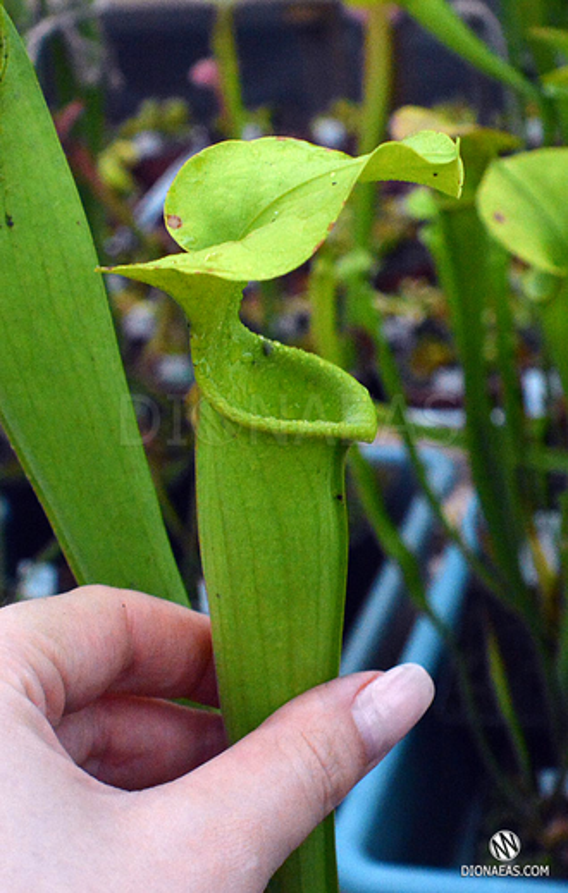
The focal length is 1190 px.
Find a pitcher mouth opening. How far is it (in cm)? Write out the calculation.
Pixel: (290, 394)
Edges: (197, 370), (376, 415)
Size in pixels = √((376 - 197)² + (415 - 370)²) = 185 px
Physical size ≈ 4.1 cm
Distance = focal length × physical size / size in pixels = 1190 × 4.1 / 185 = 26.4 cm
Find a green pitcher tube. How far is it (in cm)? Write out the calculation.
Pixel: (274, 422)
Edges: (269, 138), (274, 892)
Size in pixels = √((274 - 269)² + (892 - 138)²) = 754 px
Physical size ≈ 16.1 cm
Distance = focal length × physical size / size in pixels = 1190 × 16.1 / 754 = 25.4 cm
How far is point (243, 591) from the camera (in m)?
0.261
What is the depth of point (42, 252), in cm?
23.8
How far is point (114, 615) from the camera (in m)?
0.279
